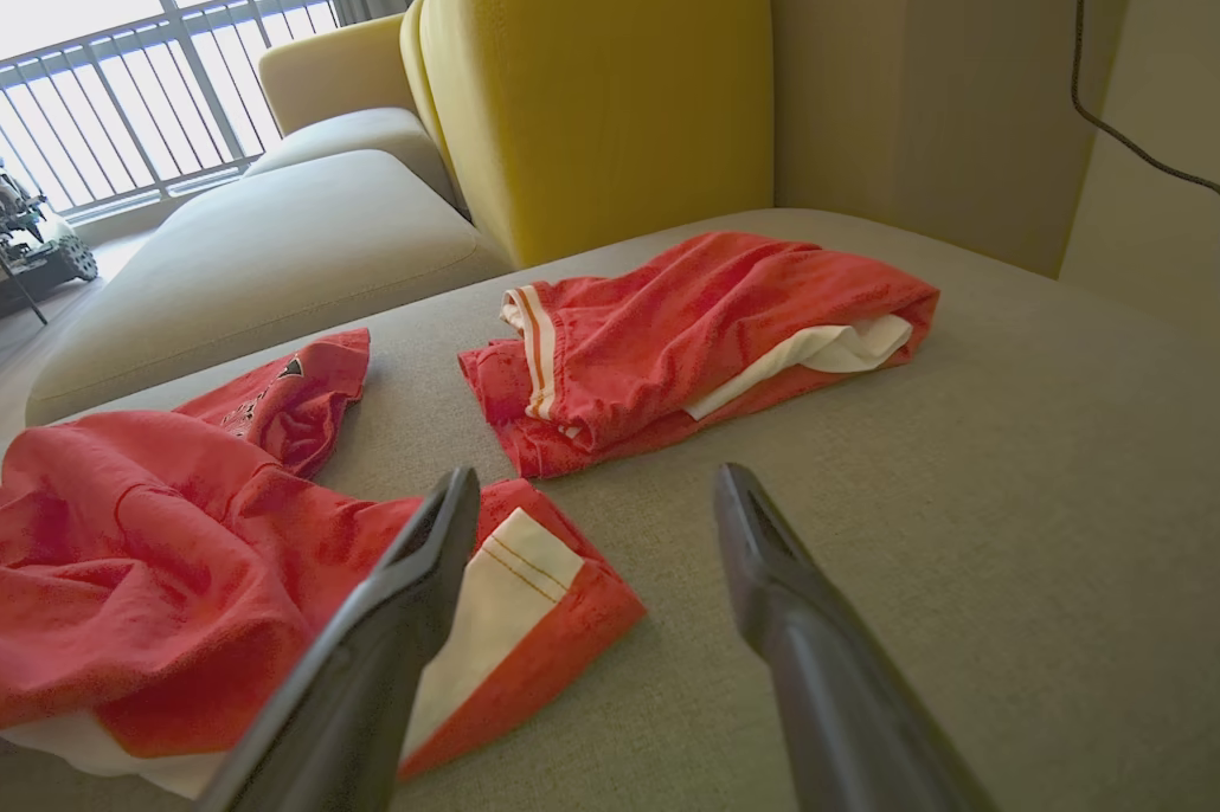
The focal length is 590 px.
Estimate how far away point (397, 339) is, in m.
0.39
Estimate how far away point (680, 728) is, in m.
0.16
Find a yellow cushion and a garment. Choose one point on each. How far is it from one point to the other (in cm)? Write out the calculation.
Yellow cushion: pixel (592, 58), depth ~ 54.8 cm
Garment: pixel (666, 348), depth ~ 25.8 cm
Gap in the image plane ~ 29.4 cm
Depth gap = 54.8 - 25.8 = 29.0 cm
Distance = sqrt(gap in the image plane**2 + depth gap**2) = sqrt(29.4**2 + 29.0**2) = 41.3 cm
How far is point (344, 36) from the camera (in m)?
2.15
